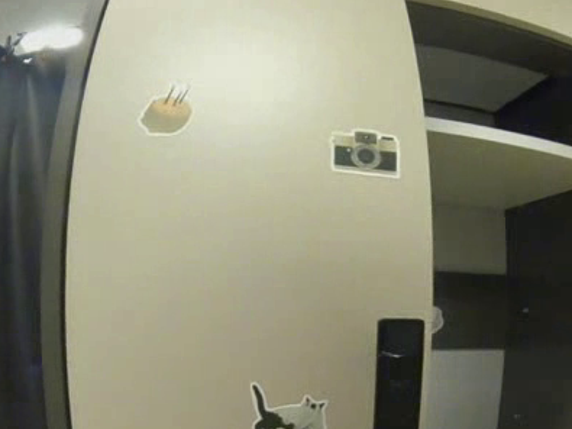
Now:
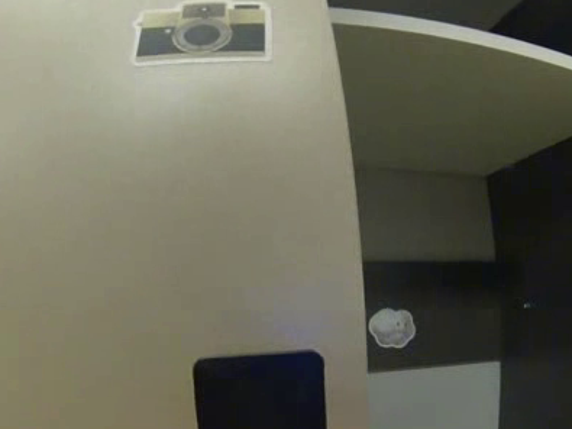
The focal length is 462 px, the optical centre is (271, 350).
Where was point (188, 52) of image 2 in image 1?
[359, 167]
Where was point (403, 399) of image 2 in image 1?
[434, 374]
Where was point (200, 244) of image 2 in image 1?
[363, 271]
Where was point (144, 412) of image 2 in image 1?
[330, 347]
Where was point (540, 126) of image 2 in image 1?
[547, 185]
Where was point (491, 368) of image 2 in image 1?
[497, 355]
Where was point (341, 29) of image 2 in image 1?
[431, 135]
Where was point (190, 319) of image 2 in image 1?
[356, 305]
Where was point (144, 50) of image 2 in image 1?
[336, 161]
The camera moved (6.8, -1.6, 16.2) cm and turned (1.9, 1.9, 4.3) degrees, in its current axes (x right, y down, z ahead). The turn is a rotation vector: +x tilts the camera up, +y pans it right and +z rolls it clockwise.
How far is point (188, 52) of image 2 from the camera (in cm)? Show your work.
Match in image 1: (359, 167)
Lens distortion: too large to triangulate
Depth by eye ≈ 12.8 cm
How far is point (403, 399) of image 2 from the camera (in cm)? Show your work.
Match in image 1: (434, 374)
Lens distortion: too large to triangulate
Depth by eye ≈ 47.2 cm
